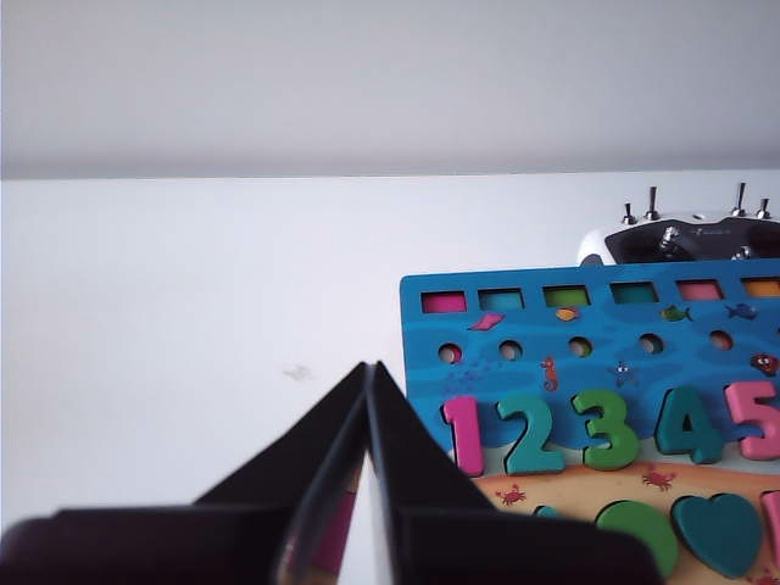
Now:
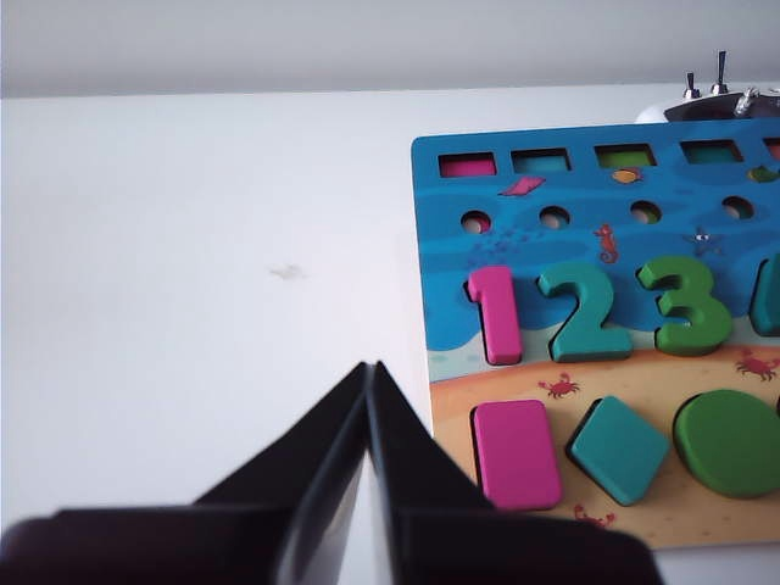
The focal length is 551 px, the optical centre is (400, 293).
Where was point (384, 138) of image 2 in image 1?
[375, 240]
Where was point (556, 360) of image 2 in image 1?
[509, 473]
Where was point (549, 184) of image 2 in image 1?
[507, 320]
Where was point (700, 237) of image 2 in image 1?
[621, 369]
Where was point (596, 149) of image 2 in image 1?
[544, 289]
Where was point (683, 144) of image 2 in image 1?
[612, 285]
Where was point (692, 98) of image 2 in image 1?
[629, 224]
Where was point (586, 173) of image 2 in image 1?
[536, 311]
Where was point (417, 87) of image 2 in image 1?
[403, 179]
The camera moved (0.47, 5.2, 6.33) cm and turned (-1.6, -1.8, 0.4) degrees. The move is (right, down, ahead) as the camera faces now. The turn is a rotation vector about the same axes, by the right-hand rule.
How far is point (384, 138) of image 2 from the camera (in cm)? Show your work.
Same point in image 1: (375, 240)
Lens distortion: small
With the camera's turn undone = (375, 240) rotated by (1.6, 1.8, -0.4) degrees = (392, 225)
Parallax in y = 225 − 138 = 87 px
Pixels from centre = 225 − 293 = -68 px
Depth = (focal length × move down − pixels from centre × move ahead) ÷ parallax = (551 × 5.2 − (-68) × 6.33) ÷ 87 = (2865.2 − (-430.44)) ÷ 87 = 3295.64 ÷ 87 = 37.9 cm
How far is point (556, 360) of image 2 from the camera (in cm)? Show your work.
Same point in image 1: (509, 473)
Lens distortion: small
With the camera's turn undone = (509, 473) rotated by (1.6, 1.8, -0.4) degrees = (527, 456)
Parallax in y = 456 − 360 = 96 px
Pixels from centre = 456 − 293 = 163 px
Depth = (focal length × move down − pixels from centre × move ahead) ÷ parallax = (551 × 5.2 − 163 × 6.33) ÷ 96 = (2865.2 − 1031.79) ÷ 96 = 1833.41 ÷ 96 = 19.1 cm
